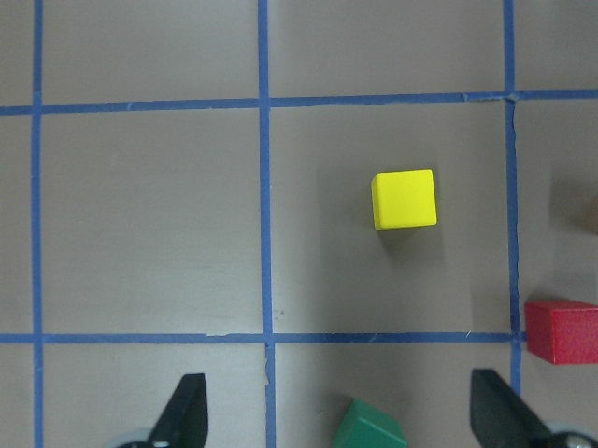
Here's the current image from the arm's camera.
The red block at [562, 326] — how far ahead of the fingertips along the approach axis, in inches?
Depth-wise, along the approach, the red block at [562, 326] lies in front of the fingers by 8.2 in.
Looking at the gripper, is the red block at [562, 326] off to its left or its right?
To bring the tool in line with the red block at [562, 326], nudge it right.
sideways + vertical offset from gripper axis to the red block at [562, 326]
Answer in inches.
To line the gripper up with the red block at [562, 326] in its own frame, it should move 8.4 in right and 2.0 in down.
